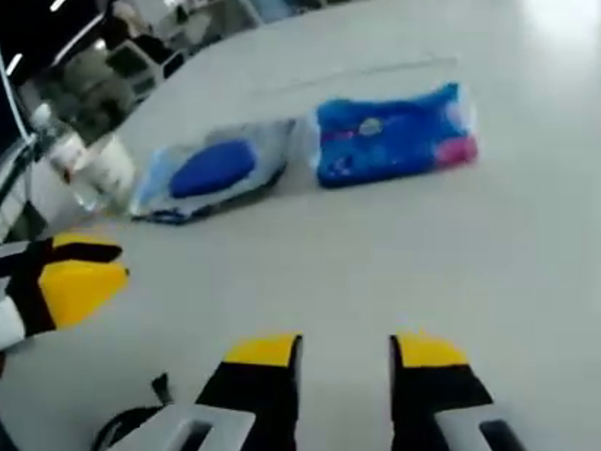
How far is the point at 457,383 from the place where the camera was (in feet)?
0.22

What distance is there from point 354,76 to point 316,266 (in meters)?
0.29

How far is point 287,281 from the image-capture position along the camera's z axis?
20.4 centimetres

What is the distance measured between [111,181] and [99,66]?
16.475ft

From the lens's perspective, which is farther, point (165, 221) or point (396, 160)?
point (165, 221)

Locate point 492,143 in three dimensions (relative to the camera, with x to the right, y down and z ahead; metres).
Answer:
(0.159, -0.067, 0.214)

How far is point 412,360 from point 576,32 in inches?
24.31

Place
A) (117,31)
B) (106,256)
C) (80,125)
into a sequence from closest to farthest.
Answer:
(106,256)
(117,31)
(80,125)

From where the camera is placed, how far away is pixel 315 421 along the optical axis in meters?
0.14

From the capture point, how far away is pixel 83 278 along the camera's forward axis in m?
0.12

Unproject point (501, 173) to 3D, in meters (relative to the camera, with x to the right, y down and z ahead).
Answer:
(0.149, -0.037, 0.192)

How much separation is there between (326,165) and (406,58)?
24.7cm

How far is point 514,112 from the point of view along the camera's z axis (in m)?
0.23

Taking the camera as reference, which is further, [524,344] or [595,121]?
[595,121]

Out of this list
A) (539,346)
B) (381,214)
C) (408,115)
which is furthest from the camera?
(408,115)

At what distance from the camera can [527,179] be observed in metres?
0.18

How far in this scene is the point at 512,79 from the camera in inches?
10.24

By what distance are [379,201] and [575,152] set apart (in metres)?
0.18

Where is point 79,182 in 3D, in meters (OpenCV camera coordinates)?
(-0.308, -0.050, 0.342)

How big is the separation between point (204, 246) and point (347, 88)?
25.5 cm

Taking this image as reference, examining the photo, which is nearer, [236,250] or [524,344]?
[524,344]

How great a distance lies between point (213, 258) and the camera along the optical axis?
24.3cm

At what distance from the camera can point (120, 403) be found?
18.0 cm
